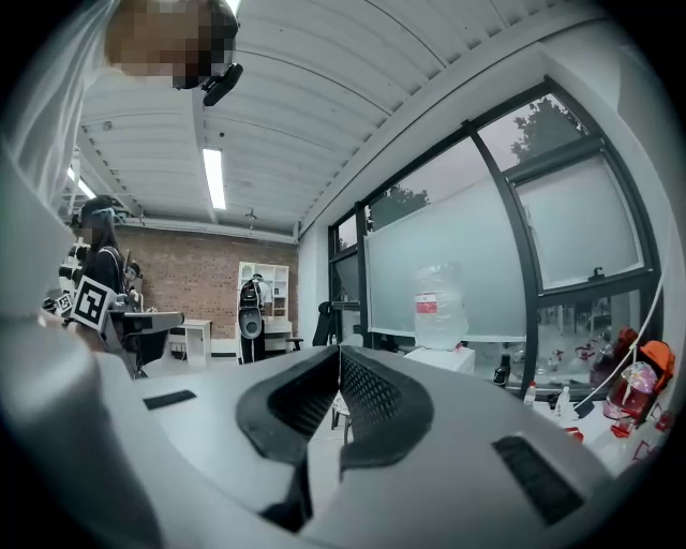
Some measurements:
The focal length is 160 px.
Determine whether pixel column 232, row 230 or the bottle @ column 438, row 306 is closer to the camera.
The bottle @ column 438, row 306.
